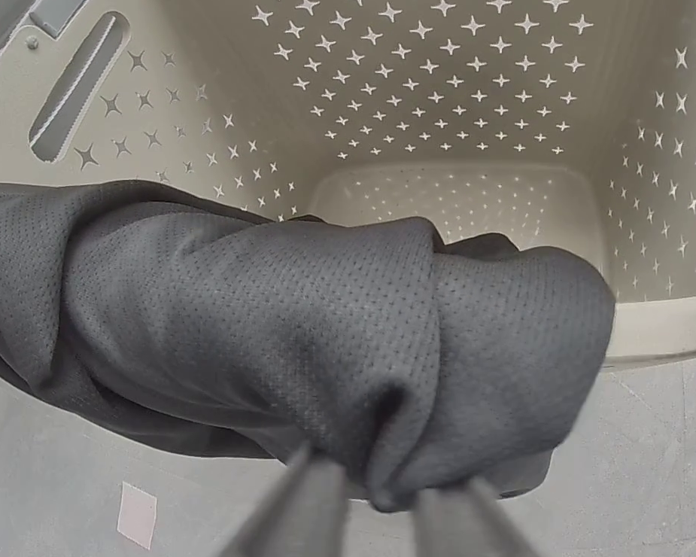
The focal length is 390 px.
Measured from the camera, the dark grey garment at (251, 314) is 7 centimeters away.
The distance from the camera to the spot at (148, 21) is 22 centimeters.
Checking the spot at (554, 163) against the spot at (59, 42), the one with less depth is the spot at (59, 42).
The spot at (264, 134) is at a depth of 36 centimeters.
